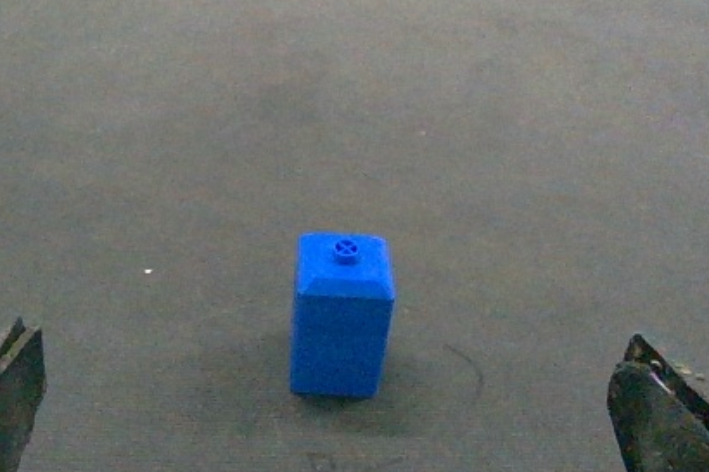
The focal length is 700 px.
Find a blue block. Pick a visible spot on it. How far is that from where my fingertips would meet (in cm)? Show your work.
Where the fingertips would meet: at (337, 326), depth ≈ 10.0 cm
Blue block: at (343, 303), depth ≈ 31.6 cm
Forward = object depth − fingertip depth = 31.6 − 10.0 = 21.6 cm
Right of the fingertips ≈ 2.1 cm
Down from the fingertips ≈ 3.9 cm
Straight-line distance = √(forward² + right² + down²) = √(21.6² + 2.1² + 3.9²) = 22.0 cm
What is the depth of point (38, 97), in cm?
63.6
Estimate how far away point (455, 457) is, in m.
0.321
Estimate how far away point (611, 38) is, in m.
0.860
